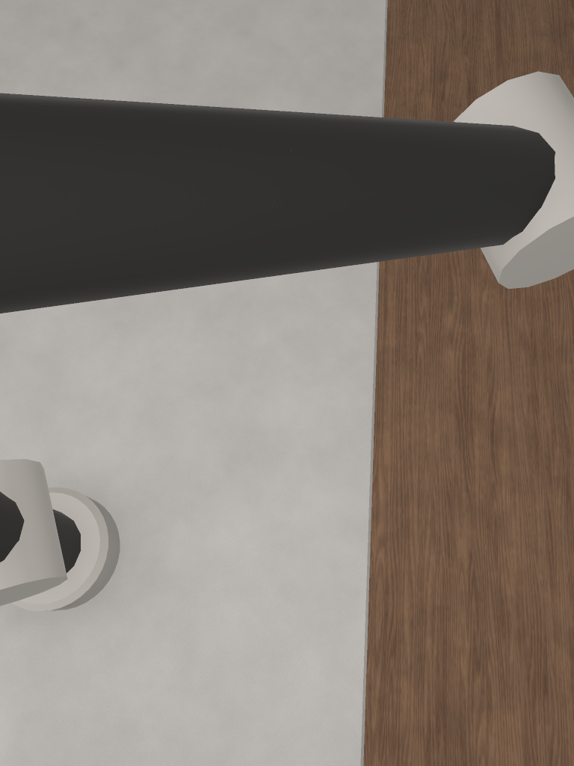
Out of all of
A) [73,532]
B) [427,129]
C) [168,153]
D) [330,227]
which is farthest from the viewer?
[73,532]

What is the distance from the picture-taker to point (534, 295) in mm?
1395

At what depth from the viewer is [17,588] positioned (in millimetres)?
287

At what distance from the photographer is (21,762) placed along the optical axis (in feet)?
1.188

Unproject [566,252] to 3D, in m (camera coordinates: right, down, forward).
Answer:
(0.110, -0.051, 0.239)

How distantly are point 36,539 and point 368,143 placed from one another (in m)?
0.238

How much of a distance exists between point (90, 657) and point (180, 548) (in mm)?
84

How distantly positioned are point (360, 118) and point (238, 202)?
6.0 cm

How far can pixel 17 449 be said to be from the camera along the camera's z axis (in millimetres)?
426

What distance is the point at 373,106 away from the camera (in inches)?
20.69

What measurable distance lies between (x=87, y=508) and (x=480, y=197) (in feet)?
0.967

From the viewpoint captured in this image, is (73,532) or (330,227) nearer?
(330,227)

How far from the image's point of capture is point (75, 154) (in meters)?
0.115

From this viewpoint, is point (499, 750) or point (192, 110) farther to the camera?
point (499, 750)

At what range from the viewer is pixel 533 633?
3.792ft

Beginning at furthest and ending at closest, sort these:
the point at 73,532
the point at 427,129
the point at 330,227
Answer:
the point at 73,532
the point at 427,129
the point at 330,227

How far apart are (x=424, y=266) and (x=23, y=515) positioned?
1.258 meters

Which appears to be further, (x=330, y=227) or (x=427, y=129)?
(x=427, y=129)

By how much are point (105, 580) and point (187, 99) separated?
0.398 meters

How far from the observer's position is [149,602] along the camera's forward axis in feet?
1.285

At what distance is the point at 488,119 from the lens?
228mm

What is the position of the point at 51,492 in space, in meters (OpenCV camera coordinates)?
(-0.147, 0.068, 0.381)

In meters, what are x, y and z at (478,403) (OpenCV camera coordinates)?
(0.412, 0.044, 1.309)
